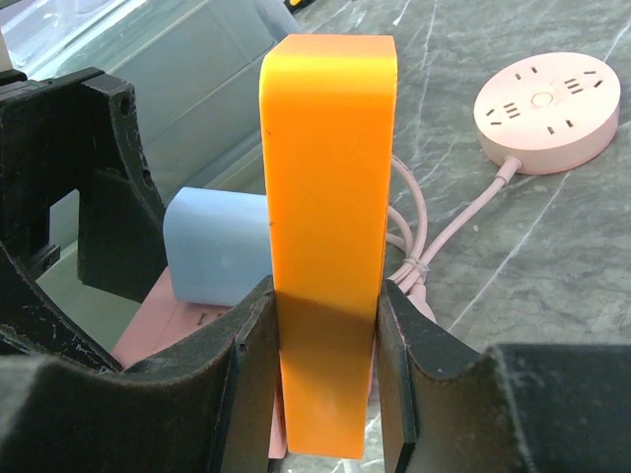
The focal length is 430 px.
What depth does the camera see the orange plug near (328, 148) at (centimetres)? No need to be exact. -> 10 centimetres
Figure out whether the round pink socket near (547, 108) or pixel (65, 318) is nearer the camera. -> pixel (65, 318)
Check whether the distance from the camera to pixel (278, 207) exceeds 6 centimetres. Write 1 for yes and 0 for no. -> 1
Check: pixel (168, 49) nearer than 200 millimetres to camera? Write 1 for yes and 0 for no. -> 0
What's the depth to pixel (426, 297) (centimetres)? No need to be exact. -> 30 centimetres
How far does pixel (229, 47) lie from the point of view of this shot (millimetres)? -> 269 millimetres
